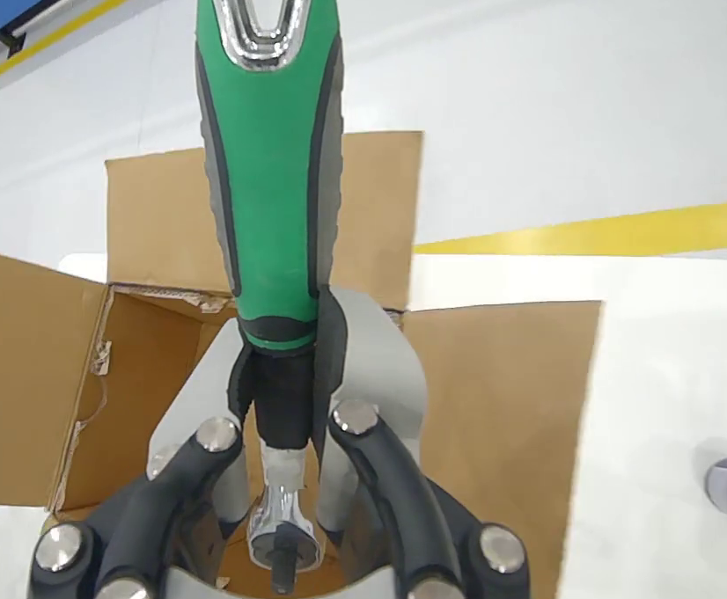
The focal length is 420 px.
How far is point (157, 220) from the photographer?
1.193 feet

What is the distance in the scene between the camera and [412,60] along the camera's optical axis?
127.7 centimetres

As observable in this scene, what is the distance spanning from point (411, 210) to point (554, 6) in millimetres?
1250

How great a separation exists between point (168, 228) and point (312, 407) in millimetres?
306

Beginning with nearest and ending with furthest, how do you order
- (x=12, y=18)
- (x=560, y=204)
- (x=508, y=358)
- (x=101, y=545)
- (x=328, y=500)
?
(x=101, y=545) < (x=328, y=500) < (x=508, y=358) < (x=560, y=204) < (x=12, y=18)

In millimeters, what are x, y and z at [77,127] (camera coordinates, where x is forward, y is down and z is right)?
(1714, -764, -1284)

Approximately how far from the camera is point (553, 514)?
22.2cm

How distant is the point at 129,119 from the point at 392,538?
6.561ft

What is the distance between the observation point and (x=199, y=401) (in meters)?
0.093

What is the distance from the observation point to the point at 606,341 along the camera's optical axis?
0.405 m

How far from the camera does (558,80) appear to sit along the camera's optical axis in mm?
1123

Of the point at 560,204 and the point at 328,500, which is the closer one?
the point at 328,500

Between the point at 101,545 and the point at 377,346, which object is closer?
the point at 101,545

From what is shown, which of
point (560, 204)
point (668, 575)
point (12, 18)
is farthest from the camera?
point (12, 18)

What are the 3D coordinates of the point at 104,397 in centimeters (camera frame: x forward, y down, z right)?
(39.9, 10.4, -26.7)

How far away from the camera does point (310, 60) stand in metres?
0.073

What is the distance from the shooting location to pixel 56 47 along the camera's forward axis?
6.390ft

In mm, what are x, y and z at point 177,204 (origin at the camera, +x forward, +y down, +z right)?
(354, -80, -166)

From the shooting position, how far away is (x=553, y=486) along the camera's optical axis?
225 millimetres

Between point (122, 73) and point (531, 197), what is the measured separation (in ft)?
5.831

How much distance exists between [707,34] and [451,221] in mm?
740

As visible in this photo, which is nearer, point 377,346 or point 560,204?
point 377,346

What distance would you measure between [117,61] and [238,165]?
2.270 metres
